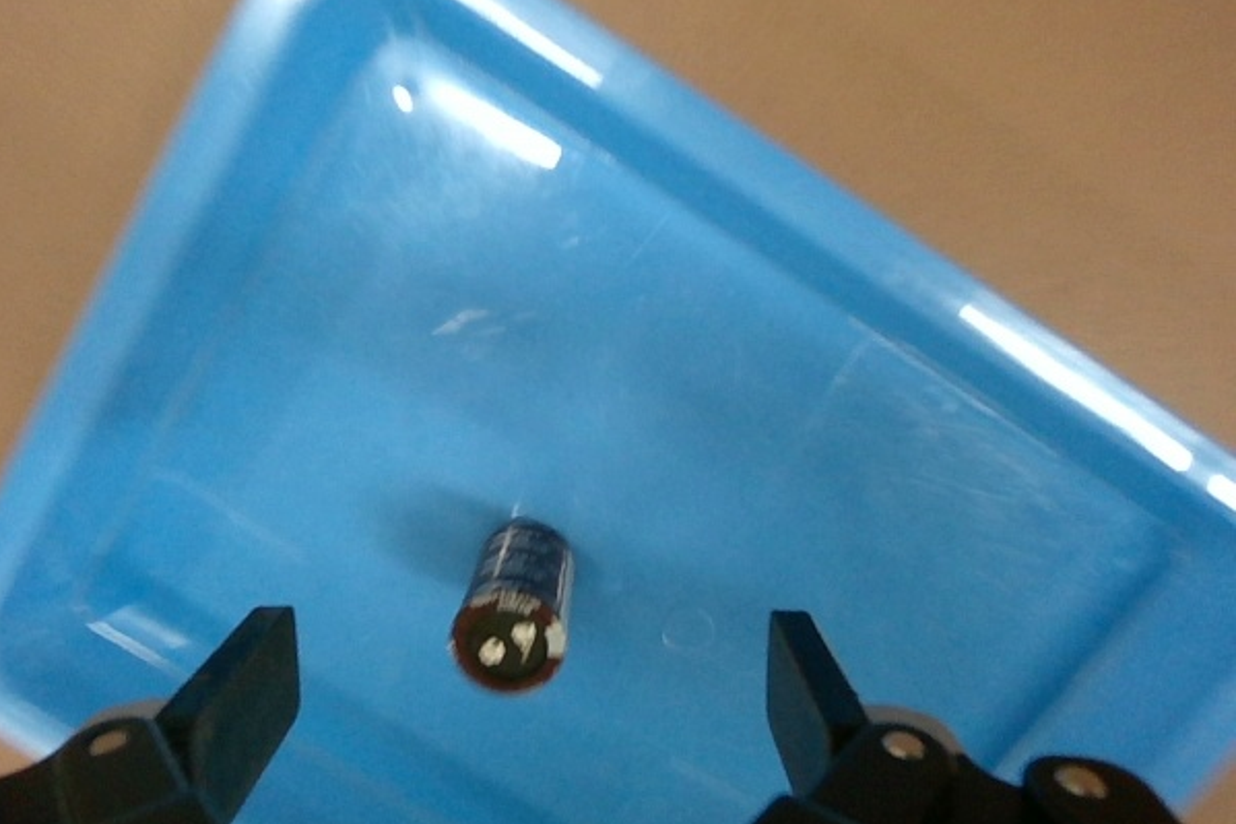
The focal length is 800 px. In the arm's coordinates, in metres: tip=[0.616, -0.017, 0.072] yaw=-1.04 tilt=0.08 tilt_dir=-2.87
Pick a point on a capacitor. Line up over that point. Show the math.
Capacitor: pixel (516, 601)
Spot straight below the gripper: (554, 510)
Offset right in the picture ~ -0.007 m
Offset up in the picture ~ -0.008 m
Picture right, in the arm's axes = (cos(yaw), sin(yaw)) = (cos(-1.04), sin(-1.04)) = (0.506, -0.862)
Picture up, in the arm's axes = (-sin(yaw), cos(yaw)) = (0.862, 0.506)
Move = offset right * picture right + offset up * picture up = -0.007 * (0.506, -0.862) + (-0.008) * (0.862, 0.506) = (-0.010, 0.002) m
Target = tip + move = (0.616, -0.017) + (-0.010, 0.002) = (0.606, -0.015) m
Length of the move = sqrt((-0.010)**2 + 0.002**2) = 0.010 m
Already lined up (within 0.02 m)? 0.010 < 0.02, so yes
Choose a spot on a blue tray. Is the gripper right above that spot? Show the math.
Blue tray: pixel (166, 366)
Spot straight below the gripper: (554, 510)
Offset right in the picture ~ -0.110 m
Offset up in the picture ~ 0.048 m
Picture right, in the arm's axes = (cos(yaw), sin(yaw)) = (cos(-1.04), sin(-1.04)) = (0.506, -0.862)
Picture up, in the arm's axes = (-sin(yaw), cos(yaw)) = (0.862, 0.506)
Move = offset right * picture right + offset up * picture up = -0.110 * (0.506, -0.862) + 0.048 * (0.862, 0.506) = (-0.014, 0.119) m
Target = tip + move = (0.616, -0.017) + (-0.014, 0.119) = (0.602, 0.102) m
Length of the move = sqrt((-0.014)**2 + 0.119**2) = 0.120 m
Lined up (within 0.02 m)? 0.120 >= 0.02, so no
